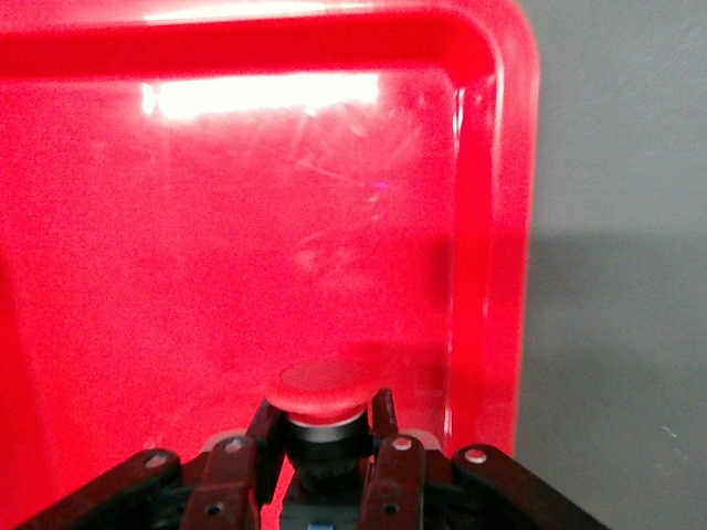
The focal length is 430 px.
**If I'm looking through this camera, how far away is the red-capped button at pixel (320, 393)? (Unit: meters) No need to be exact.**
0.14 m, roughly.

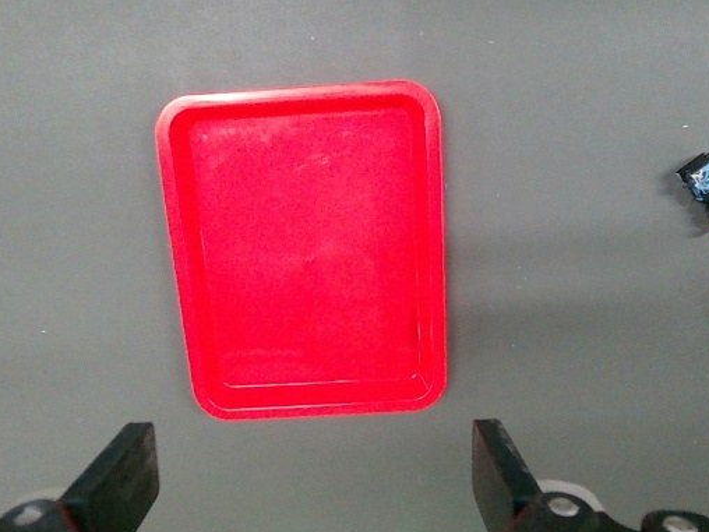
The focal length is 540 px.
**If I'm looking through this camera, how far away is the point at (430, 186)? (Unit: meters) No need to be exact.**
0.52 m, roughly.

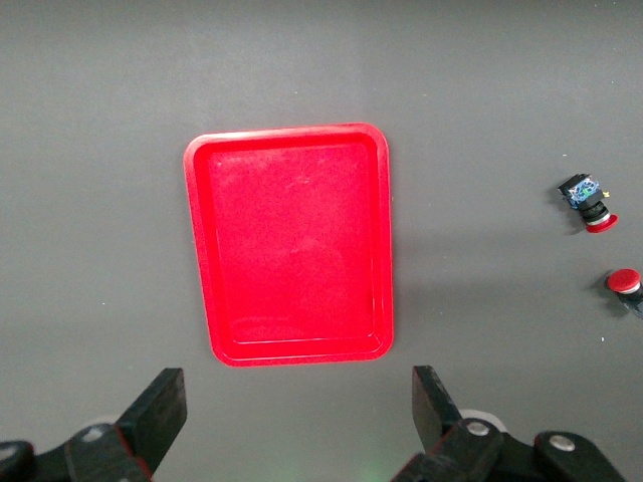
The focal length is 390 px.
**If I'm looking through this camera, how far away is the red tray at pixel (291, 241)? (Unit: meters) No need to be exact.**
0.56 m, roughly.

